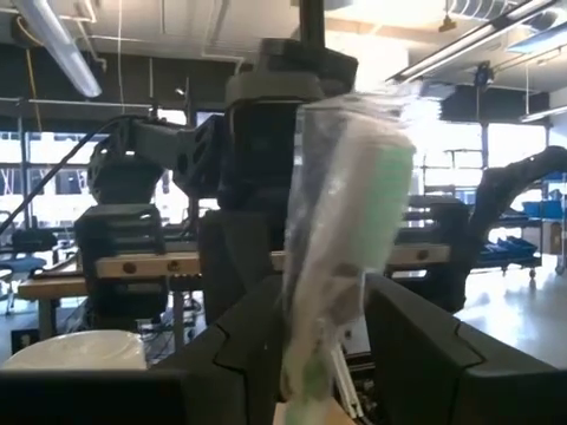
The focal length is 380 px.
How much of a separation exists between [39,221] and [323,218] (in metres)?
4.699

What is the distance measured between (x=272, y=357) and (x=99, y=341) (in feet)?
1.036

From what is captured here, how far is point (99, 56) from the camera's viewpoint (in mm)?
4284

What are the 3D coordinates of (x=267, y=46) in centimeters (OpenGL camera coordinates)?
(-1.0, 10.1, -23.3)

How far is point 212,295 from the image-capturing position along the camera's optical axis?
0.171 m

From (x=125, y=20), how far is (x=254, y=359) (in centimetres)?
445.6

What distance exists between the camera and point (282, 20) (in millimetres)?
3836

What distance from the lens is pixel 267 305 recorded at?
0.271 ft

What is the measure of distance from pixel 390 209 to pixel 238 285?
0.326 ft

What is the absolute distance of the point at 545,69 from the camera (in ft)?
15.622

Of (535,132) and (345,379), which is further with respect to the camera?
(535,132)

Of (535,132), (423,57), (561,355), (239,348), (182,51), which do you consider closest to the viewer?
(239,348)

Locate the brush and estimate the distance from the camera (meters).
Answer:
(338, 224), 0.081 meters

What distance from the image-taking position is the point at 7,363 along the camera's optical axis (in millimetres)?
301

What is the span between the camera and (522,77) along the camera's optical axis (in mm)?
4976

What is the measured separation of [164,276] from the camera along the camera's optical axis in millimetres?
202

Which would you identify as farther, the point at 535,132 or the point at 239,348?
the point at 535,132

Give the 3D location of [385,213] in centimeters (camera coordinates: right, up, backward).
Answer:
(2.1, 0.0, -7.9)
